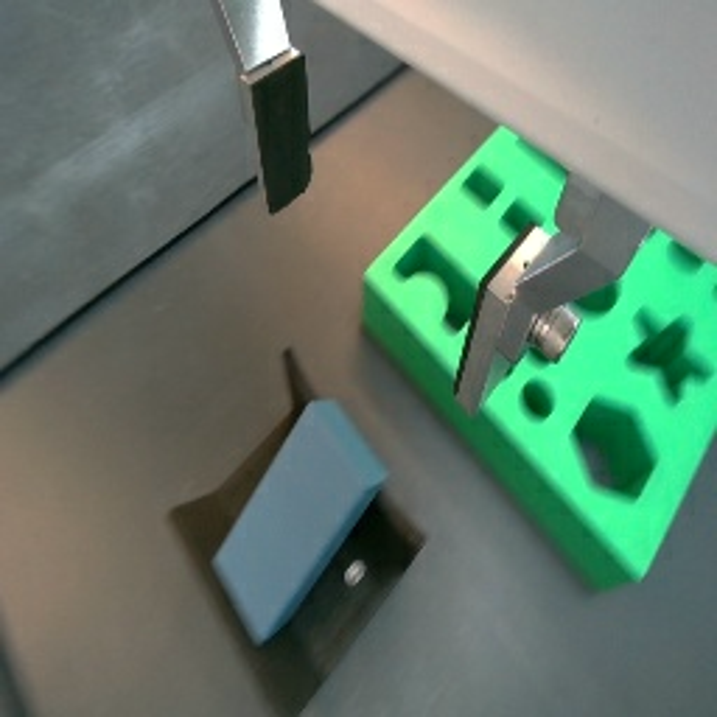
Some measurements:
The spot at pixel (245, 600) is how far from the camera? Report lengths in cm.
I'd estimate 25.6 centimeters.
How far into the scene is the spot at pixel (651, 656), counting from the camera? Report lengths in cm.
It's 28.3 centimeters away.
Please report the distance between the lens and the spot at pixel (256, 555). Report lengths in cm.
That's 25.5 centimeters.
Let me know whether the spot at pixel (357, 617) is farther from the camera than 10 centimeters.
Yes.
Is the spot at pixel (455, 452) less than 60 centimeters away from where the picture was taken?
Yes.
